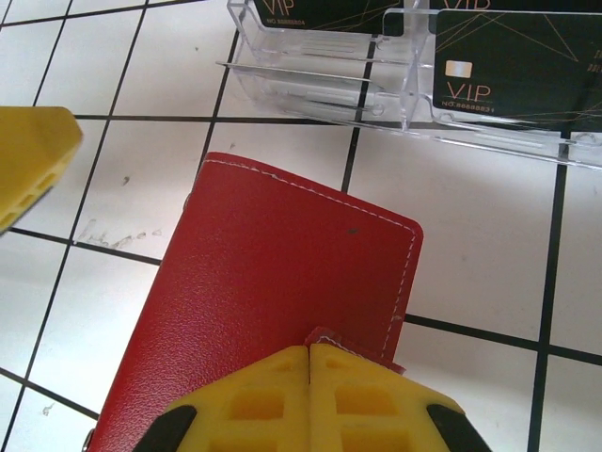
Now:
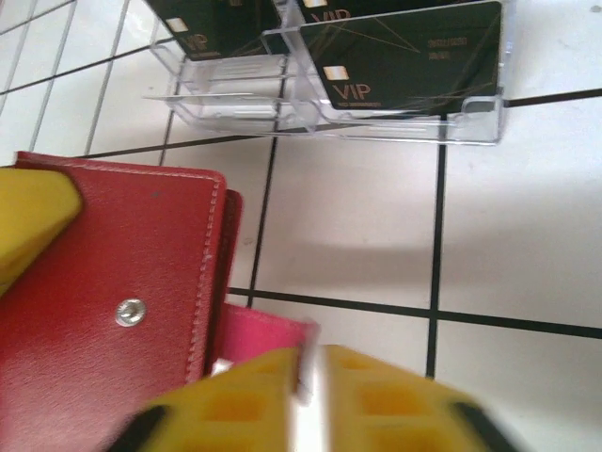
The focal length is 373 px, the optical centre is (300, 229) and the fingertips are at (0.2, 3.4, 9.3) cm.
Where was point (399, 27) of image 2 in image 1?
[568, 30]
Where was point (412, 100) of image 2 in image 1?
[536, 111]
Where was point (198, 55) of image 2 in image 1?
[275, 20]
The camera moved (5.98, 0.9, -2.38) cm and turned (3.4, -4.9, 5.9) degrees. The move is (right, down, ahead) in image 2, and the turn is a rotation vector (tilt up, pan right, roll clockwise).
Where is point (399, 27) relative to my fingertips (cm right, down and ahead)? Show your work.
In image 1: (568, 30)
Lens distortion: small
Corrected for the turn = (568, 30) rotated by (-3.4, 4.9, -5.9) degrees = (587, 17)
Parallax in x = 587 - 399 = 188 px
Pixels from centre = 587 - 300 = 287 px
Depth = (focal length × move right - pixels from centre × move ahead) / parallax = (373 × 5.98 - 287 × (-2.38)) / 188 = (2230.54 - (-683.06)) / 188 = 2913.6 / 188 = 15.5 cm
Right of the camera = (x - centre x) × depth / focal length = (399 - 300) × 15.5 / 373 = 4.1 cm
Down from the camera = (y - centre y) × depth / focal length = (27 - 229) × 15.5 / 373 = -8.4 cm
Offset = (right, down, depth) - fingertips = (4.1, -8.4, 15.5) - (0.2, 3.4, 9.3) = (3.9, -11.8, 6.2) cm
Between the fingers? no
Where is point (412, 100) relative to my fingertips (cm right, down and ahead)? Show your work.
In image 1: (536, 111)
Lens distortion: small
Corrected for the turn = (536, 111) rotated by (-3.4, 4.9, -5.9) degrees = (565, 103)
Parallax in x = 565 - 412 = 153 px
Pixels from centre = 565 - 300 = 265 px
Depth = (focal length × move right - pixels from centre × move ahead) / parallax = (373 × 5.98 - 265 × (-2.38)) / 153 = (2230.54 - (-630.7)) / 153 = 2861.24 / 153 = 18.7 cm
Right of the camera = (x - centre x) × depth / focal length = (412 - 300) × 18.7 / 373 = 5.6 cm
Down from the camera = (y - centre y) × depth / focal length = (100 - 229) × 18.7 / 373 = -6.5 cm
Offset = (right, down, depth) - fingertips = (5.6, -6.5, 18.7) - (0.2, 3.4, 9.3) = (5.4, -9.9, 9.4) cm
Between the fingers? no
